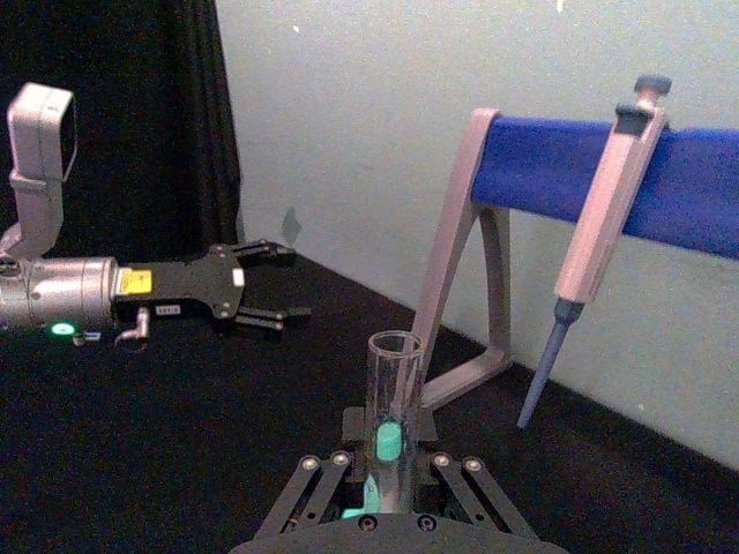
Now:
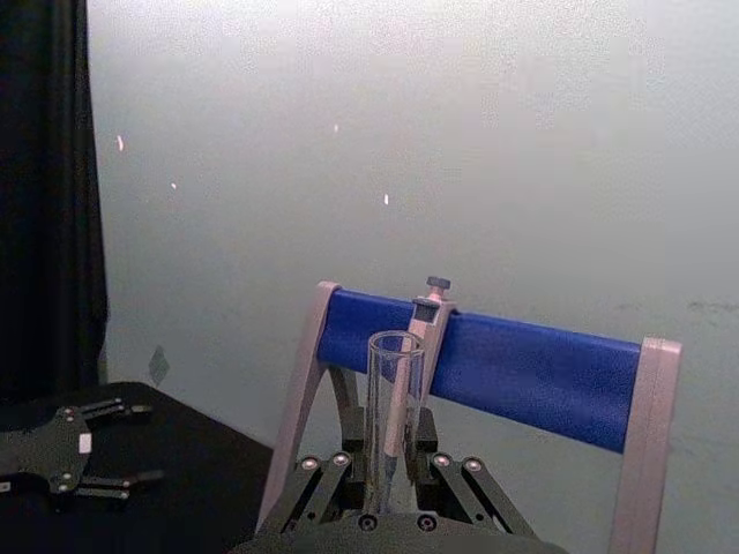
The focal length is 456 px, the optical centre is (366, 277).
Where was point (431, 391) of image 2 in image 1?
[624, 231]
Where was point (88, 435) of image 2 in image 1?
[240, 271]
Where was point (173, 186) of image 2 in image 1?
[296, 29]
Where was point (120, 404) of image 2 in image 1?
[265, 245]
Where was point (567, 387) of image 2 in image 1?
out of view
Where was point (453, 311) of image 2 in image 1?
[665, 126]
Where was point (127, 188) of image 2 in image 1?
[249, 41]
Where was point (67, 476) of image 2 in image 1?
[226, 304]
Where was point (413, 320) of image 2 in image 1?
[613, 137]
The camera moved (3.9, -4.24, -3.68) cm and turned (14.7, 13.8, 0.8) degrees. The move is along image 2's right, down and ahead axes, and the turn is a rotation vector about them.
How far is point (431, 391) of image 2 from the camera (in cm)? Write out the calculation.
Match in image 1: (624, 231)
Lens distortion: small
With the camera's turn undone = (624, 231) rotated by (-14.7, -13.8, -0.8) degrees = (495, 345)
Parallax in x = 495 - 431 = 64 px
Pixels from centre = 495 - 366 = 129 px
Depth = (focal length × move right - pixels from centre × move ahead) / parallax = (456 × 3.9 - 129 × (-3.68)) / 64 = (1778.4 - (-474.72)) / 64 = 2253.12 / 64 = 35.2 cm
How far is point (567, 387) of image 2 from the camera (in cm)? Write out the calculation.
Match in image 1: out of view, so can't triangulate
Estimated depth ≈ 29.8 cm
